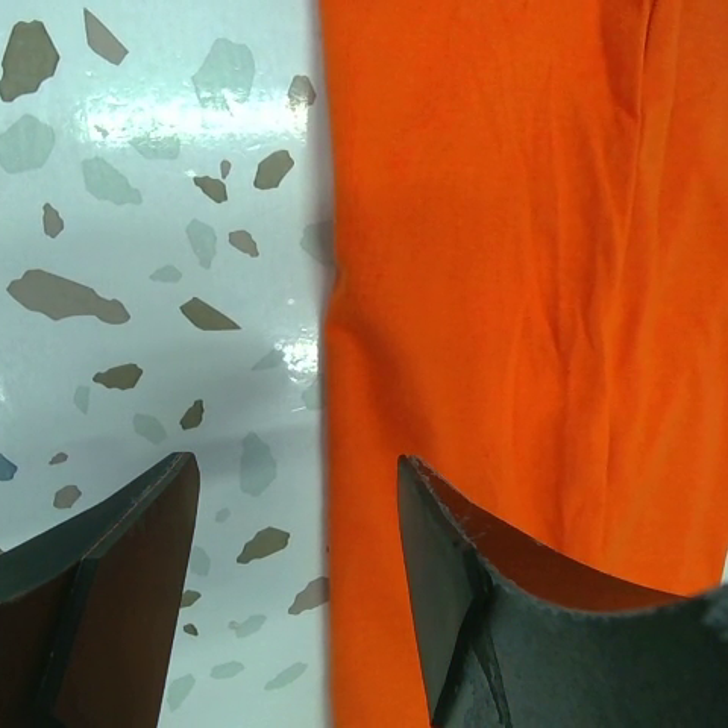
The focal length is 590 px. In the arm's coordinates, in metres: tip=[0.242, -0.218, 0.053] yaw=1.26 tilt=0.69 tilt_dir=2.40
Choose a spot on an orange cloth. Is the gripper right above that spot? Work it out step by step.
Orange cloth: pixel (566, 181)
Where the gripper would land: (254, 414)
Gap right in the image ≈ 0.108 m
Gap up in the image ≈ 0.076 m
Image right, in the arm's axes = (cos(yaw), sin(yaw)) = (cos(1.26), sin(1.26)) = (0.306, 0.952)
Image up, in the arm's axes = (-sin(yaw), cos(yaw)) = (-0.952, 0.306)
Move = gap right × image right + gap up × image up = 0.108 × (0.306, 0.952) + 0.076 × (-0.952, 0.306) = (-0.039, 0.126) m
Goal = tip + move = (0.242, -0.218) + (-0.039, 0.126) = (0.203, -0.092) m
Length of the move = √((-0.039)² + 0.126²) = 0.132 m
Lined up (within 0.02 m)? 0.132 ≥ 0.02, so no
